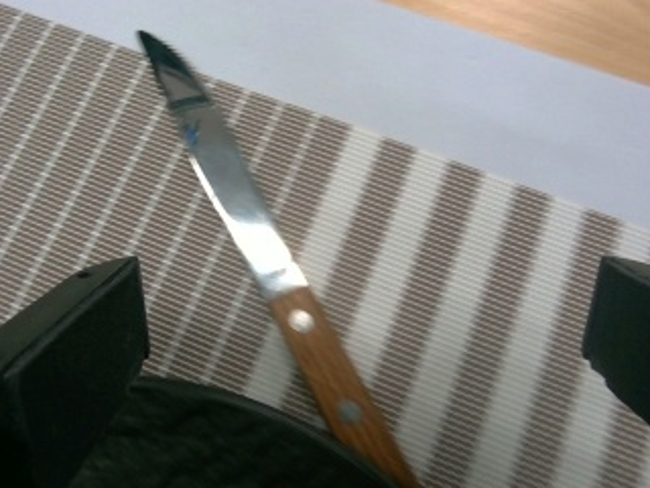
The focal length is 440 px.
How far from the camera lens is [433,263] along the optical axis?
136mm

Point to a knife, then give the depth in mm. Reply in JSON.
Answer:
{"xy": [273, 269], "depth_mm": 135}

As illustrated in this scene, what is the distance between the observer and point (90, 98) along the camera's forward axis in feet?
0.492

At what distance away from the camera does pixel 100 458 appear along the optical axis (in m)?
0.110

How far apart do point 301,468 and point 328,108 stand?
0.108 meters

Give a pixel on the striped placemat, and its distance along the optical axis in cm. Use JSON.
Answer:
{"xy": [460, 253], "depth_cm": 13.7}

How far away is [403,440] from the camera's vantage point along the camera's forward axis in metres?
0.126

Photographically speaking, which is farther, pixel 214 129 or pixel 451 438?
pixel 214 129

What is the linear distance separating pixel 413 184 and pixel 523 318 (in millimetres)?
53

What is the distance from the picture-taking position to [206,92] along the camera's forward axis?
0.491 ft

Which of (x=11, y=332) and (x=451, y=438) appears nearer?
(x=11, y=332)

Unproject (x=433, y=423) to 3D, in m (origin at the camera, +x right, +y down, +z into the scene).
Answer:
(0.031, 0.051, 0.126)

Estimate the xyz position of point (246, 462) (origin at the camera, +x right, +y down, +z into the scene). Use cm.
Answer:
(-1.9, 5.3, 10.7)

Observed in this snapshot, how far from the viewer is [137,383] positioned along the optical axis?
0.346ft

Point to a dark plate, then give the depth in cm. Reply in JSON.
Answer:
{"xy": [198, 444], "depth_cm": 10.8}

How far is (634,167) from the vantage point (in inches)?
5.64

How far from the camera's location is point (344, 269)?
0.136 metres

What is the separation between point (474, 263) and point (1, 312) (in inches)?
5.77

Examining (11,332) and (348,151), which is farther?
(348,151)

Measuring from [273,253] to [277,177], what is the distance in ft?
0.082
